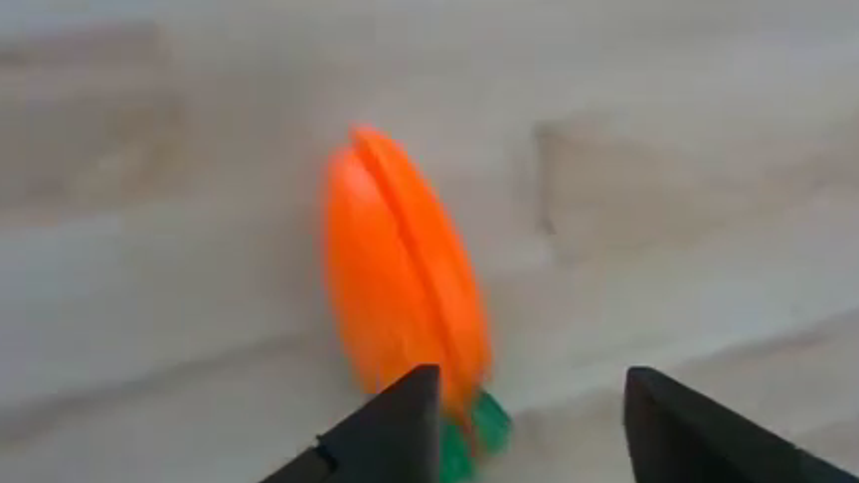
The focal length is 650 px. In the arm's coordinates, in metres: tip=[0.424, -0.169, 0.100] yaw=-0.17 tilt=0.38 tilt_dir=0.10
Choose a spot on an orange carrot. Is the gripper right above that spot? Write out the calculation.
Orange carrot: at (406, 305)
Spot straight below the gripper: (447, 314)
Gap right in the image ≈ -0.010 m
Gap up in the image ≈ 0.003 m
Image right, in the arm's axes = (cos(yaw), sin(yaw)) = (cos(-0.17), sin(-0.17)) = (0.986, -0.169)
Image up, in the arm's axes = (-sin(yaw), cos(yaw)) = (0.169, 0.986)
Move = gap right × image right + gap up × image up = -0.010 × (0.986, -0.169) + 0.003 × (0.169, 0.986) = (-0.009, 0.005) m
New position = tip + move = (0.424, -0.169) + (-0.009, 0.005) = (0.415, -0.164) m
Length of the move = √((-0.009)² + 0.005²) = 0.010 m
Lined up (within 0.02 m)? 0.010 < 0.02, so yes
